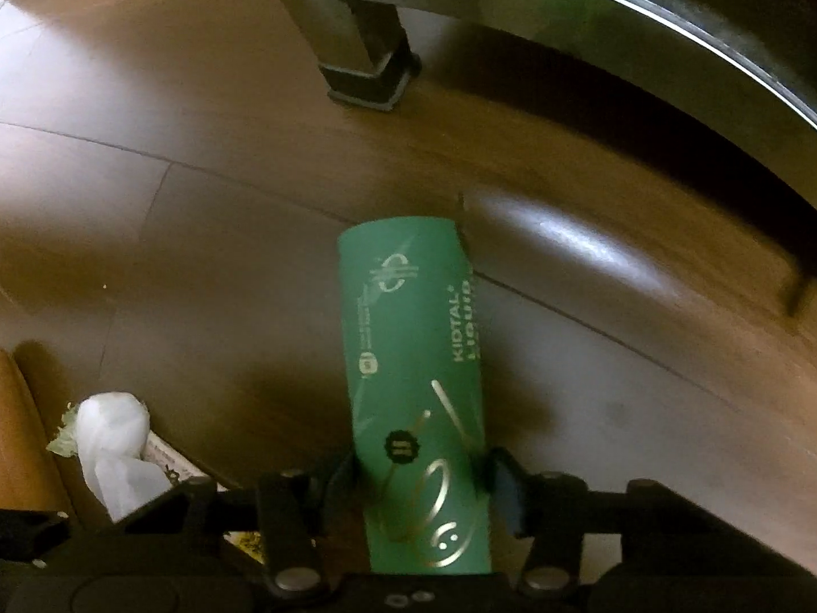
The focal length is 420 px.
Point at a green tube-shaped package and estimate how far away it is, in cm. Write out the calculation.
Pixel: (414, 369)
Edge pixels: (350, 402), (482, 391)
Apparent span = sqrt((482 - 350)**2 + (402 - 391)**2) = 132 px
Real span ~ 4.1 cm
Depth = focal length * real span / apparent span = 420 * 4.1 / 132 = 13.0 cm
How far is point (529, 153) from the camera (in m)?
0.17
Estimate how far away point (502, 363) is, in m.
0.18
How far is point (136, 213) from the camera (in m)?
0.20
